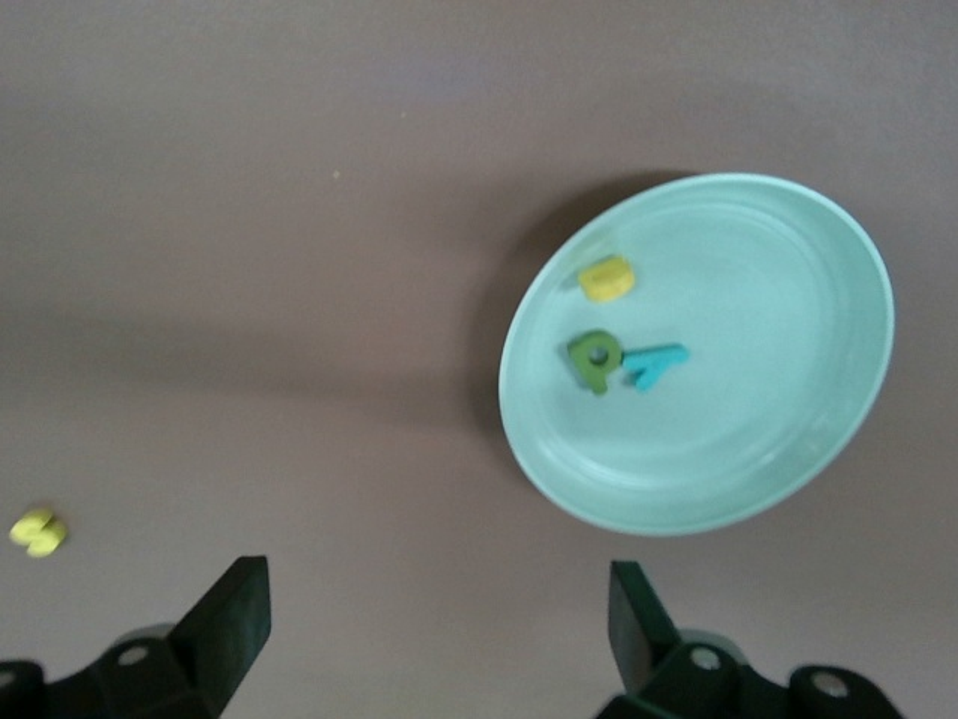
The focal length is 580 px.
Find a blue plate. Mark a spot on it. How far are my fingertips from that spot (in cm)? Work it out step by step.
Where the fingertips would meet: at (444, 572), depth ≈ 16.4 cm
Blue plate: at (759, 277), depth ≈ 28.8 cm
Ahead = object depth - fingertip depth = 28.8 - 16.4 = 12.4 cm
Right of the fingertips ≈ 14.9 cm
Down from the fingertips ≈ -10.2 cm
Total distance = √(ahead² + right² + down²) = √(12.4² + 14.9² + (-10.2)²) = 21.9 cm
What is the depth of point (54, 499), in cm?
32.5
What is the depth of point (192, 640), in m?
0.113
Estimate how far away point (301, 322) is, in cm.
29.0
